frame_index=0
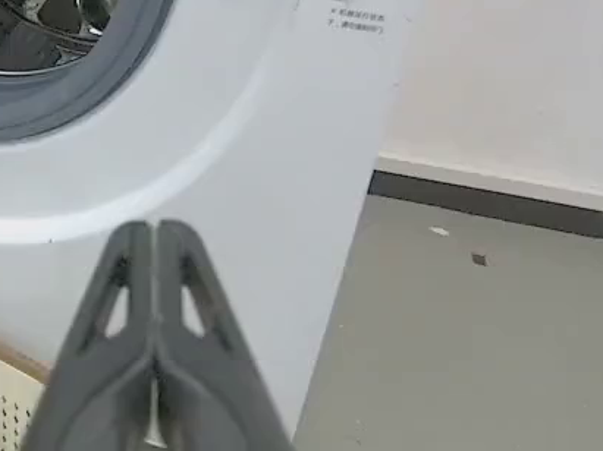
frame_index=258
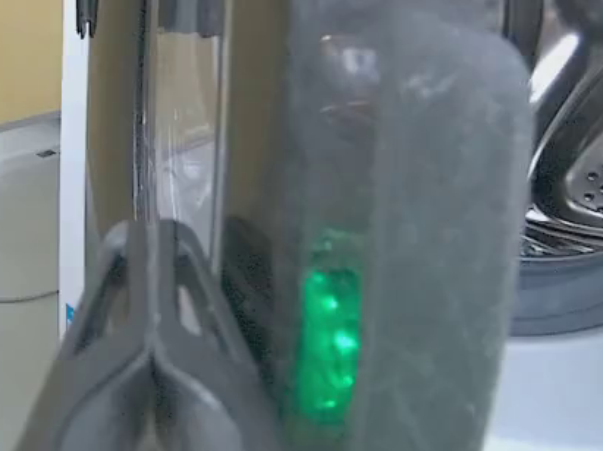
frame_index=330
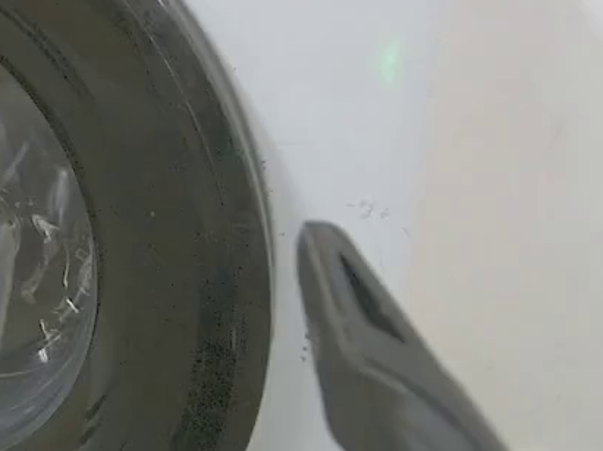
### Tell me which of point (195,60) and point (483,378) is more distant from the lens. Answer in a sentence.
Between point (195,60) and point (483,378), the one lying at greater depth is point (483,378).

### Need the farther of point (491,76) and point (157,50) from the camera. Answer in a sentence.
Of point (491,76) and point (157,50), the one farther from the camera is point (491,76).

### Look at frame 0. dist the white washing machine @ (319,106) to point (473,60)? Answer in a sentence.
The 3D distance between the white washing machine @ (319,106) and point (473,60) comes to 568 millimetres.

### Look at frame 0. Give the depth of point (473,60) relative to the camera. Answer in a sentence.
Point (473,60) lies at roughly 941 millimetres from the camera.

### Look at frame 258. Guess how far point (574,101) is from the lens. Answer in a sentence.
The z-distance from the camera to point (574,101) is 748 millimetres.

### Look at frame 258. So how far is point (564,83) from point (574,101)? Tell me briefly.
Straight-line distance, point (564,83) to point (574,101): 21 millimetres.

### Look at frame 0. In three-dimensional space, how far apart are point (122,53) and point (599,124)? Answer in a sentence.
Measured point to point, point (122,53) and point (599,124) are 727 millimetres apart.

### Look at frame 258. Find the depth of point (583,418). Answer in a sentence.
Point (583,418) appears at a camera distance of 439 millimetres.

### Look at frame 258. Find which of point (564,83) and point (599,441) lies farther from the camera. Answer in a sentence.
Ranking point (564,83) and point (599,441) by depth, the farther comes out as point (564,83).

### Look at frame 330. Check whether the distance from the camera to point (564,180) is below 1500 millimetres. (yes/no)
Yes.

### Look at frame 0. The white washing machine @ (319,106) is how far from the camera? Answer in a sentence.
The distance from the camera to the white washing machine @ (319,106) is 424 millimetres.

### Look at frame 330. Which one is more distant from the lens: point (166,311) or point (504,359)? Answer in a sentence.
Comparing point (166,311) with point (504,359), the object at greater depth is point (504,359).

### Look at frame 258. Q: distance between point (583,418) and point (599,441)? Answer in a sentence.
A straight line from point (583,418) to point (599,441) would be 14 millimetres long.

